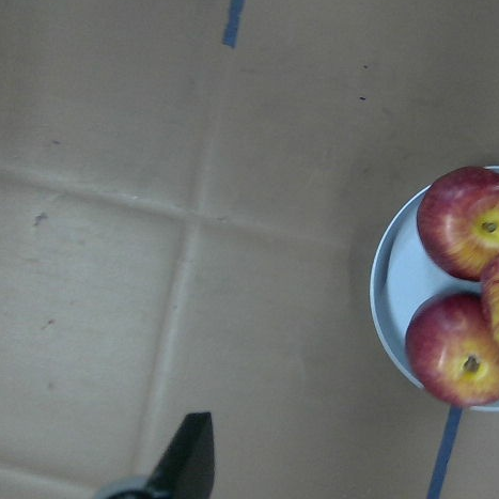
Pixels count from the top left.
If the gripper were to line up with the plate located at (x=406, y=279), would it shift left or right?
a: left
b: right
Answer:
b: right
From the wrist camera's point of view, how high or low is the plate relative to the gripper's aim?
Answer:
up 0.008 meters
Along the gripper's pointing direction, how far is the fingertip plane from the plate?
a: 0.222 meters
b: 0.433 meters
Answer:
a: 0.222 meters
